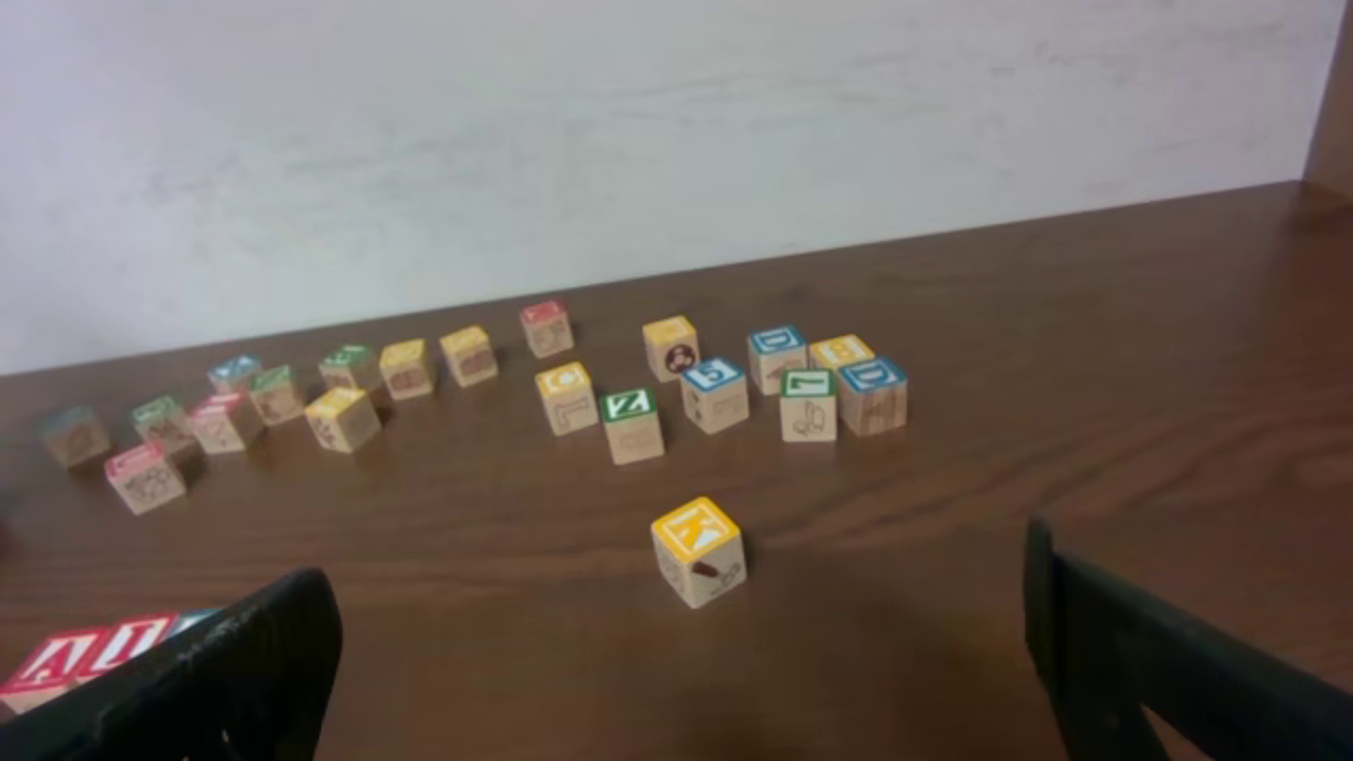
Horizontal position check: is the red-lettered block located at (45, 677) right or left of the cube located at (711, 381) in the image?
left
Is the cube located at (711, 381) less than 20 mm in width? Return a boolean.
false
